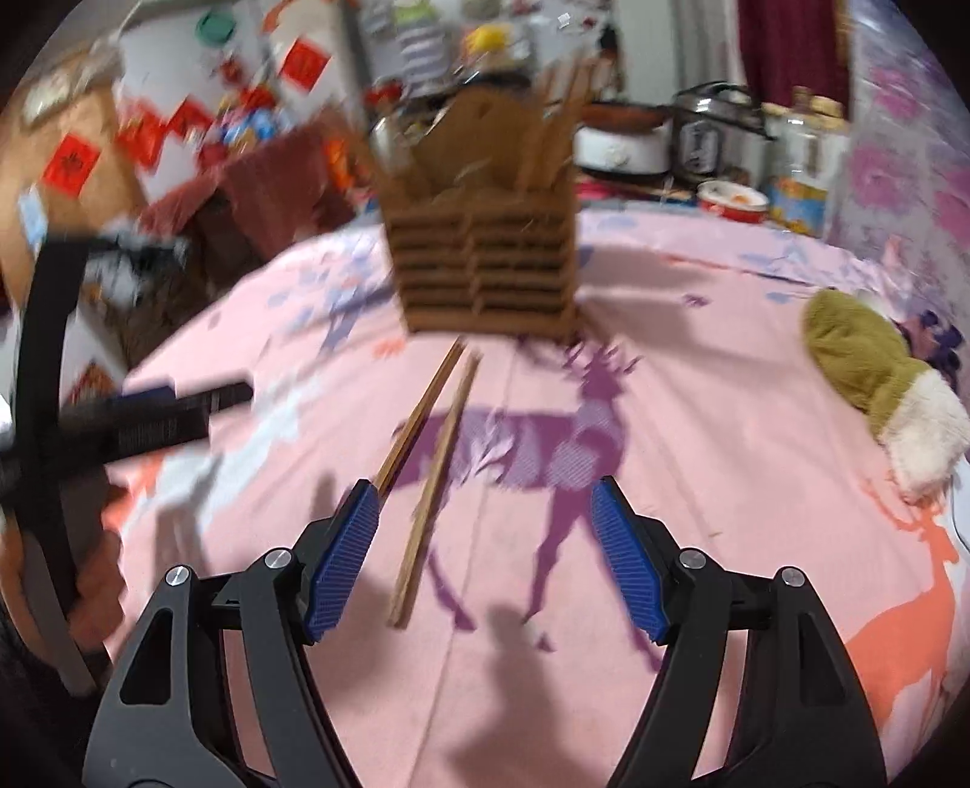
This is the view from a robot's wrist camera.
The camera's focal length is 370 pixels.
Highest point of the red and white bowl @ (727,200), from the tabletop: 5.5 centimetres
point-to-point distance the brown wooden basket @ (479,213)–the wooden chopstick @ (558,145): 7.2 centimetres
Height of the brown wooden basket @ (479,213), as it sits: 17.3 centimetres
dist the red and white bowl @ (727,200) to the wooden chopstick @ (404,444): 57.7 centimetres
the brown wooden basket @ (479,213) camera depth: 23.4 centimetres
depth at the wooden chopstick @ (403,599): 14.7 centimetres
